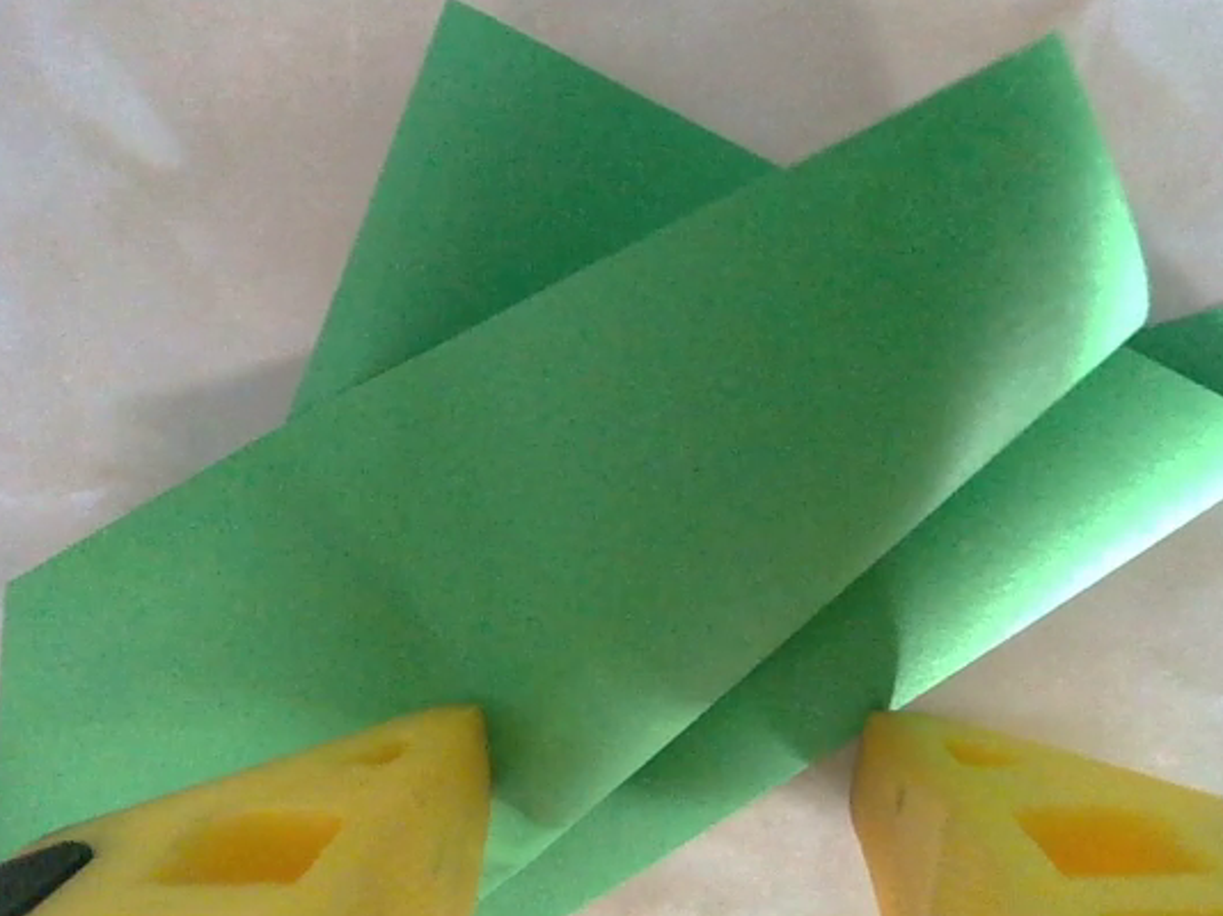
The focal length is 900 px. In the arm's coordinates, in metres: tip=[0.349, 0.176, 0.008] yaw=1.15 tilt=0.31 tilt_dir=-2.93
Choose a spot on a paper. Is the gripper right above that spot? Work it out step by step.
Paper: pixel (681, 516)
Spot straight below the gripper: (686, 750)
Gap right in the picture ≈ 0.001 m
Gap up in the picture ≈ 0.029 m
Picture right, in the arm's axes = (cos(yaw), sin(yaw)) = (cos(1.15), sin(1.15)) = (0.408, 0.913)
Picture up, in the arm's axes = (-sin(yaw), cos(yaw)) = (-0.913, 0.408)
Move = gap right × picture right + gap up × picture up = 0.001 × (0.408, 0.913) + 0.029 × (-0.913, 0.408) = (-0.026, 0.013) m
Goal = tip + move = (0.349, 0.176) + (-0.026, 0.013) = (0.323, 0.189) m
Distance to move = √((-0.026)² + 0.013²) = 0.029 m
Lined up (within 0.02 m)? 0.029 ≥ 0.02, so no
